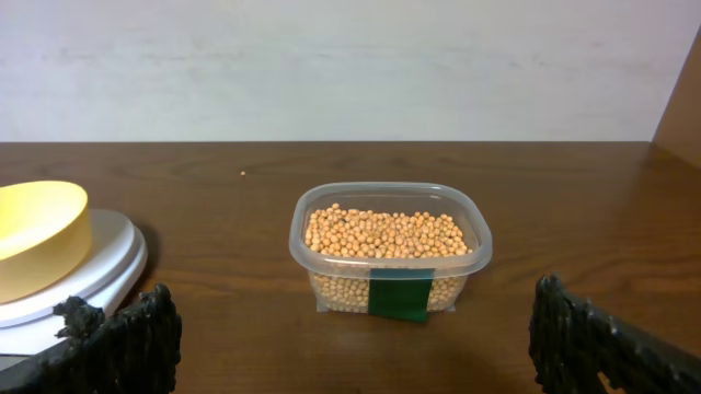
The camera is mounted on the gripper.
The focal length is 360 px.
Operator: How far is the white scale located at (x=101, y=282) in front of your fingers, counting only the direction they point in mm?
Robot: Roughly 158 mm
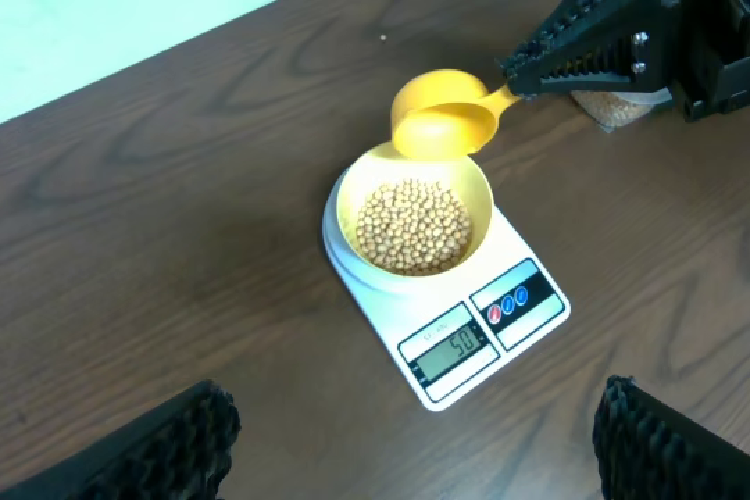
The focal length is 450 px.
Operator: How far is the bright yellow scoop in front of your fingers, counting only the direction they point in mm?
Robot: Roughly 214 mm
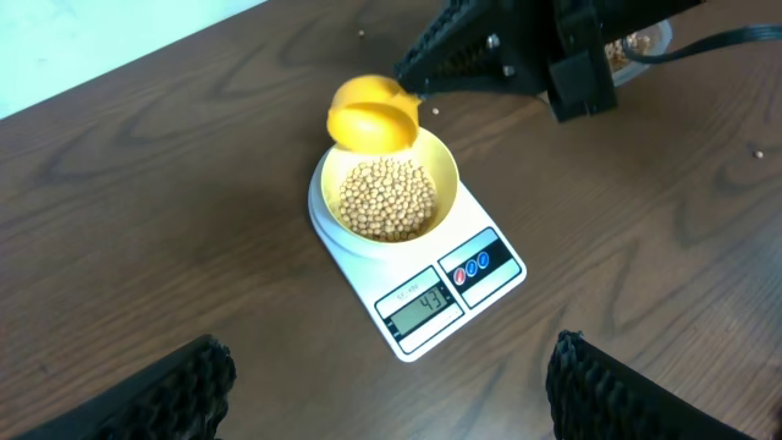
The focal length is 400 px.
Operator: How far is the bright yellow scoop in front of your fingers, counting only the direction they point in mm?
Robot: Roughly 213 mm
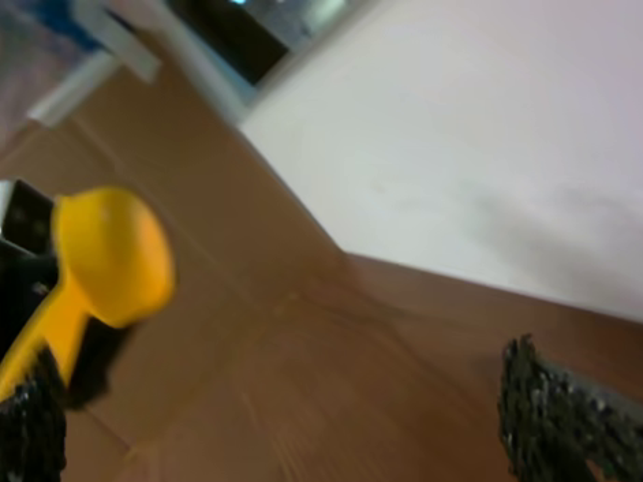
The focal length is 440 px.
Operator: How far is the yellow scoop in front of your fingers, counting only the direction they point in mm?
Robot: Roughly 93 mm
